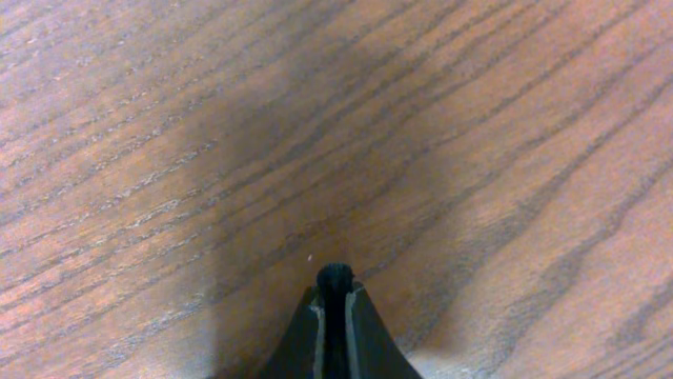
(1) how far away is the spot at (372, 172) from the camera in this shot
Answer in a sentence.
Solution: The camera sees the spot at (372, 172) at a depth of 10.1 cm.
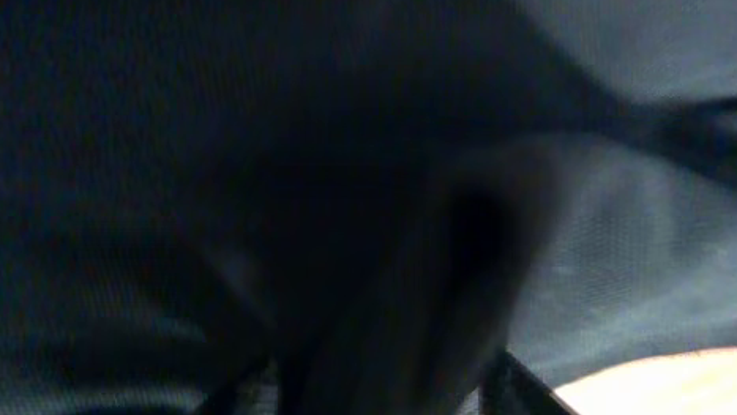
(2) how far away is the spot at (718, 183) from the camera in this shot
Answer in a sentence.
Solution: The camera sees the spot at (718, 183) at a depth of 12.0 cm.
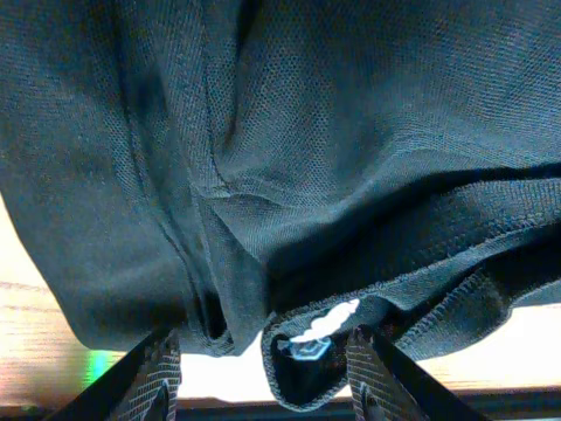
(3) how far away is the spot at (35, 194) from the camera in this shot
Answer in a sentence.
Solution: The camera sees the spot at (35, 194) at a depth of 13.7 cm.
